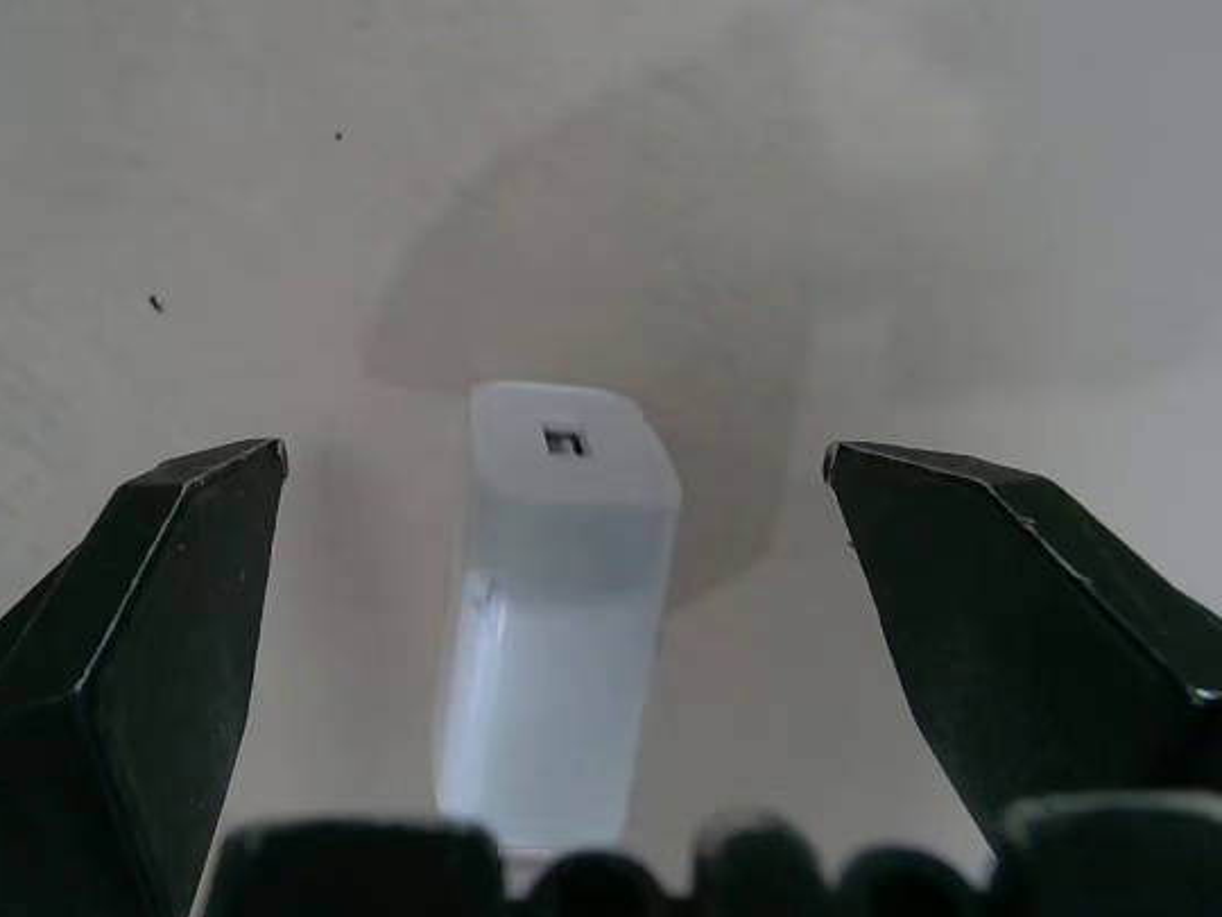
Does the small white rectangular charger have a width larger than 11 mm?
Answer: yes
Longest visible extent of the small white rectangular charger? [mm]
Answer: 58 mm
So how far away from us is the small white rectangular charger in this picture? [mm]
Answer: 98 mm
